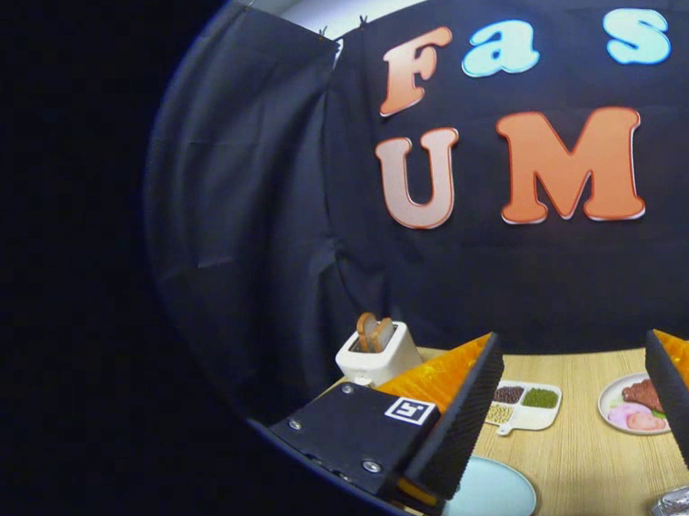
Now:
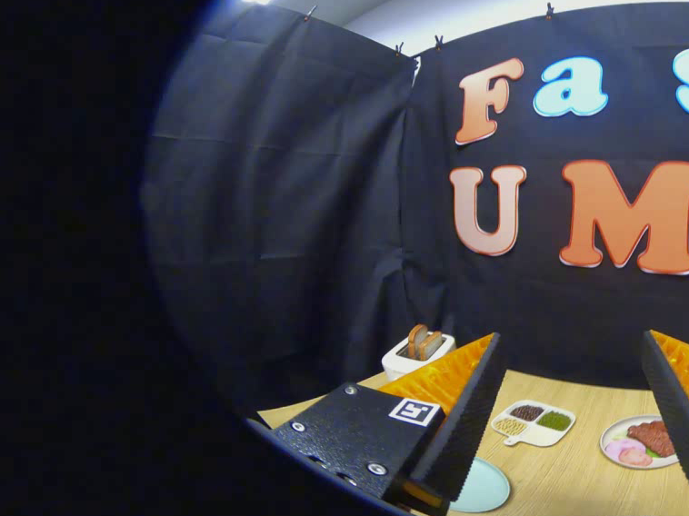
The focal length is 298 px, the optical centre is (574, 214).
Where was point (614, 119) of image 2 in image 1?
[546, 73]
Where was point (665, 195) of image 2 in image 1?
[604, 140]
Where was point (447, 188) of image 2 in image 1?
[374, 164]
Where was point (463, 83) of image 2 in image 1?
[387, 56]
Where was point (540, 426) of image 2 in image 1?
[527, 407]
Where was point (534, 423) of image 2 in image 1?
[519, 405]
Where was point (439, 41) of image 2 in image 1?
[363, 20]
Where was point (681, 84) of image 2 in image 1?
[611, 39]
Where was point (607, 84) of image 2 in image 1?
[538, 42]
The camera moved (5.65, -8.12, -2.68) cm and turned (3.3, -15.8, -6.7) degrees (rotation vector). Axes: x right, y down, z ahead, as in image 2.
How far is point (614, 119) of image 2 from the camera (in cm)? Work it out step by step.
Same point in image 1: (546, 73)
Lens distortion: too large to triangulate
Depth by eye ~ 65.8 cm
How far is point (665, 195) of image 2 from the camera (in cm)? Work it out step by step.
Same point in image 1: (604, 140)
Lens distortion: too large to triangulate
Depth by eye ~ 63.0 cm
